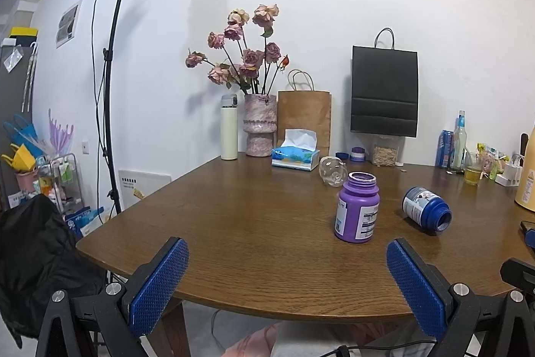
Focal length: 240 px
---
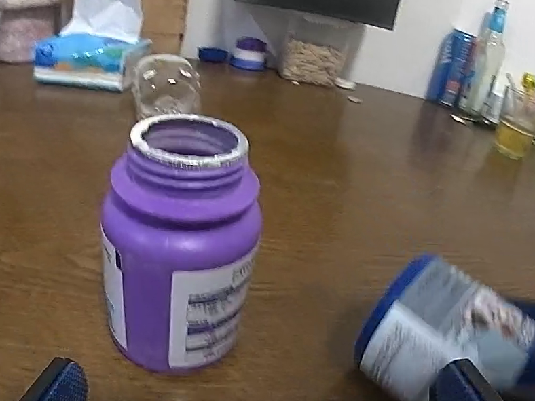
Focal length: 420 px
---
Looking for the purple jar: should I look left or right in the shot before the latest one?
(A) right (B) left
A

